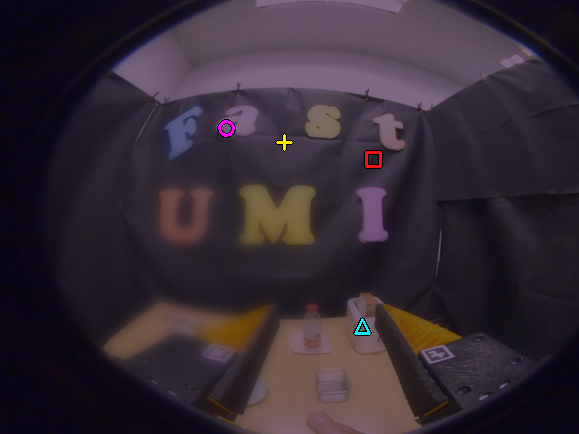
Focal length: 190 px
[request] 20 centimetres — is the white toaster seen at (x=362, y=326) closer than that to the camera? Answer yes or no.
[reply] No
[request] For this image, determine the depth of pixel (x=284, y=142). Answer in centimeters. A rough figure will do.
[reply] 92 centimetres
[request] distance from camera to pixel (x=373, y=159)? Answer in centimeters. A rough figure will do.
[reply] 89 centimetres
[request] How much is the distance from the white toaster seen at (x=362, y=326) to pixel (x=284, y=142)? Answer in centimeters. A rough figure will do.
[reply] 95 centimetres
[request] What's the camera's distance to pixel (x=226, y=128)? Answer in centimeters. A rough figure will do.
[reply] 93 centimetres
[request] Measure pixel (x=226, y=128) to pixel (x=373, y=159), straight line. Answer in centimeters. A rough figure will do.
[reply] 82 centimetres
